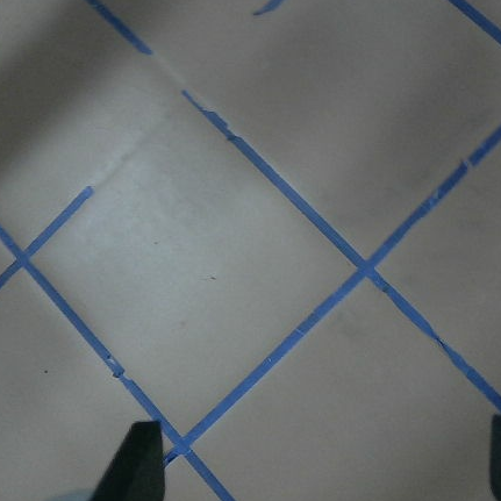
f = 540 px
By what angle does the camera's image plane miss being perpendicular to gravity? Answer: around 13°
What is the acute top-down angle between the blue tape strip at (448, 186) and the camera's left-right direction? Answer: around 45°
